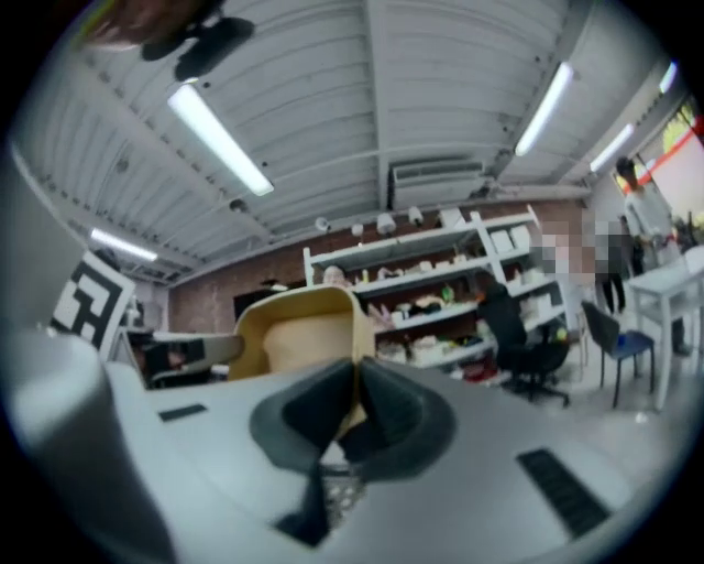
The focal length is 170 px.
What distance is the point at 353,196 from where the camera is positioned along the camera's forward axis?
232.0cm

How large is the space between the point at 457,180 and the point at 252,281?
3.47 m

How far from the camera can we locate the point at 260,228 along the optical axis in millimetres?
2354

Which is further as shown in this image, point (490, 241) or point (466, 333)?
point (466, 333)

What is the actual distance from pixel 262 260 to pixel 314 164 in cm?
178.9

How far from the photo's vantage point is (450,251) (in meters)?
2.13

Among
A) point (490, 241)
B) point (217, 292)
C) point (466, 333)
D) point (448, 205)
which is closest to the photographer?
point (490, 241)

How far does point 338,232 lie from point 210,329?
3.01 metres

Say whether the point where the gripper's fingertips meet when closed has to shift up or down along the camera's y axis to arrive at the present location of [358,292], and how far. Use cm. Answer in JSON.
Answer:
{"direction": "down", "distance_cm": 10.3}

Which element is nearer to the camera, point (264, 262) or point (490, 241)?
point (490, 241)

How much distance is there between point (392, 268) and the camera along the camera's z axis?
2.21 meters

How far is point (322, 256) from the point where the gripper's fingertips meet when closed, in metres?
1.71

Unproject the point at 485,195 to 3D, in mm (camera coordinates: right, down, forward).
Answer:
(2067, -1309, 2106)

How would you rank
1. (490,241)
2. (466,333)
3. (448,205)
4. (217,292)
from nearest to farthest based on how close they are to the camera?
(490,241) < (466,333) < (448,205) < (217,292)

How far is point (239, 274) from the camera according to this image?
260.0cm

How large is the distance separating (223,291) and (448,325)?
12.284 ft

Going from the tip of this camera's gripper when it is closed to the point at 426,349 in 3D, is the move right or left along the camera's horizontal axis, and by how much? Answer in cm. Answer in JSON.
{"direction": "right", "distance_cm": 61.9}

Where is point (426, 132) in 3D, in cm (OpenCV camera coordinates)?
(75.8, -159.1, 139.8)

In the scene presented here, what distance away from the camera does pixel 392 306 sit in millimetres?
2071

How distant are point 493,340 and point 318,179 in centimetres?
269.5

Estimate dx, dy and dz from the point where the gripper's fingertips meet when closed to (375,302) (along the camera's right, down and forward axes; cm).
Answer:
(24.2, 28.3, 200.9)

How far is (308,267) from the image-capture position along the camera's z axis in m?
1.74

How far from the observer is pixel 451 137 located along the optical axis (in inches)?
56.59

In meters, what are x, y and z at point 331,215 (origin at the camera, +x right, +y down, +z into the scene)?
(-0.437, -1.031, 2.655)

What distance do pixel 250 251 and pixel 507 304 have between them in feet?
11.82

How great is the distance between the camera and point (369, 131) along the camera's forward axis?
53.76 inches
